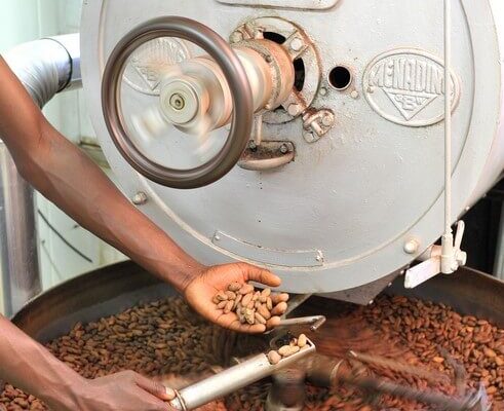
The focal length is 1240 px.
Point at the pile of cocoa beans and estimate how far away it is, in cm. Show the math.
Position in the image: (250, 303)
Endpoints: (214, 298), (286, 307)
Apparent span = √((286 - 214)² + (307 - 298)²) = 73 px
True span ≈ 11.6 cm
Distance from the camera = focal length × true span / apparent span = 1240 × 11.6 / 73 = 197.0 cm
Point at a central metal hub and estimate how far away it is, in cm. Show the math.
Position in the image: (210, 86)
Endpoints: (161, 108), (293, 64)
Apparent span = √((293 - 161)² + (108 - 64)²) = 139 px
True span ≈ 19.2 cm
Distance from the camera = focal length × true span / apparent span = 1240 × 19.2 / 139 = 171.3 cm
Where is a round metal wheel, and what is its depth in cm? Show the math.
Position in the image: (231, 78)
Endpoints: (153, 21), (204, 185)
Apparent span = √((204 - 153)² + (185 - 21)²) = 172 px
True span ≈ 23.3 cm
Distance from the camera = focal length × true span / apparent span = 1240 × 23.3 / 172 = 168.0 cm
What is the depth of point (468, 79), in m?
1.794
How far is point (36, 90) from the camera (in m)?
2.298
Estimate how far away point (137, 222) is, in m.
2.053
